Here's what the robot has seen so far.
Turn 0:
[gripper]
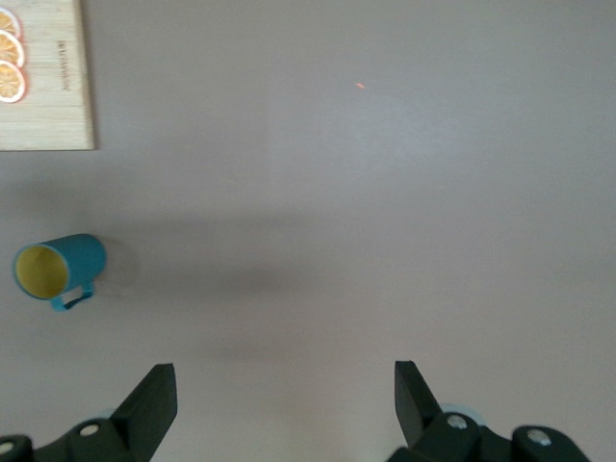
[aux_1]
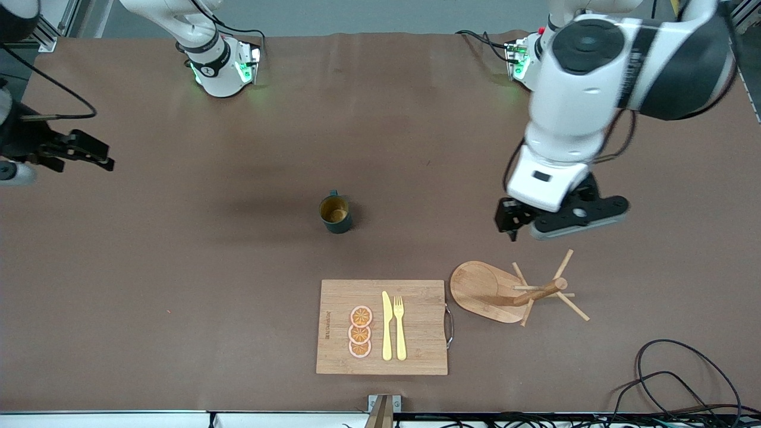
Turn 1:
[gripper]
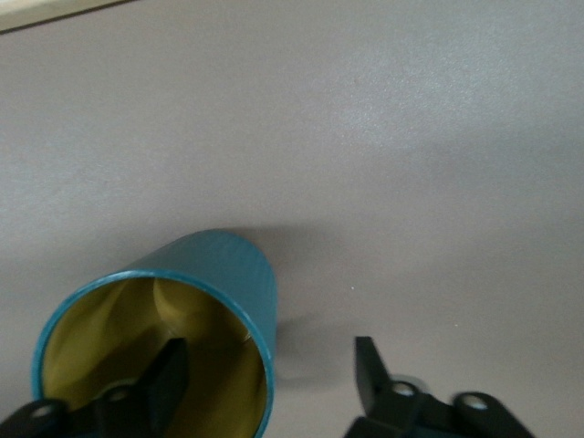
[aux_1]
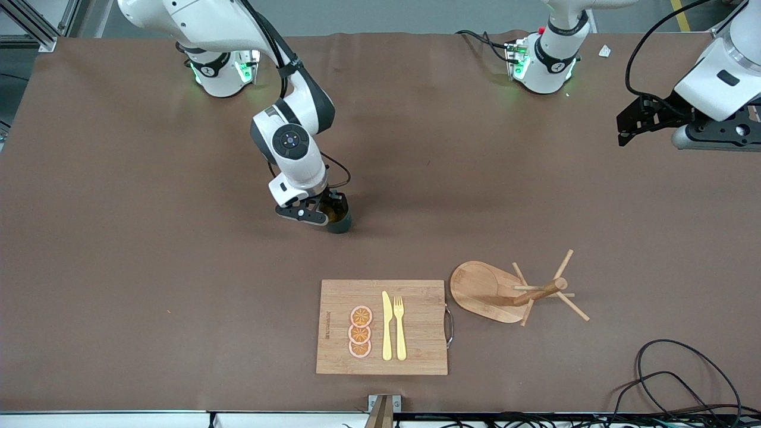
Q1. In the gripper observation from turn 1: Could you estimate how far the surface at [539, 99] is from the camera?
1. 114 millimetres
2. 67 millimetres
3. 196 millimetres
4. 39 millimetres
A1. 3

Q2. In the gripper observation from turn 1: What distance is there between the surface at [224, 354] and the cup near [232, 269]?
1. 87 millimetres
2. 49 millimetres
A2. 1

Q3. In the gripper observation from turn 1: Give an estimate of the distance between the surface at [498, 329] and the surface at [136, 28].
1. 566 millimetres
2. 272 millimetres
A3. 2

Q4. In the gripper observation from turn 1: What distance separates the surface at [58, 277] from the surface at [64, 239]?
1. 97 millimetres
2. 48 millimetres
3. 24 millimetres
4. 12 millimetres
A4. 3

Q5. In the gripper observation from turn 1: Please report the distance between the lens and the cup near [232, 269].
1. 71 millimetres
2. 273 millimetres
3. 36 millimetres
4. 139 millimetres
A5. 4

